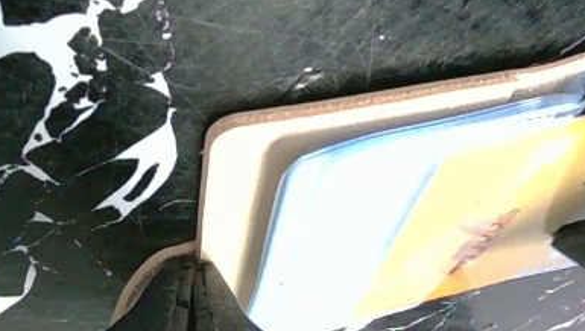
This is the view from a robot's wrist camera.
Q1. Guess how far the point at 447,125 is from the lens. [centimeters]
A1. 13

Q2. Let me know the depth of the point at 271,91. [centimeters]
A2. 11

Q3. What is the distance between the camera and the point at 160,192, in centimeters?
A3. 12

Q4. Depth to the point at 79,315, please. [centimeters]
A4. 15

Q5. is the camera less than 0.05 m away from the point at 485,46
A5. No

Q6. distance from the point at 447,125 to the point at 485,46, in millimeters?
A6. 16

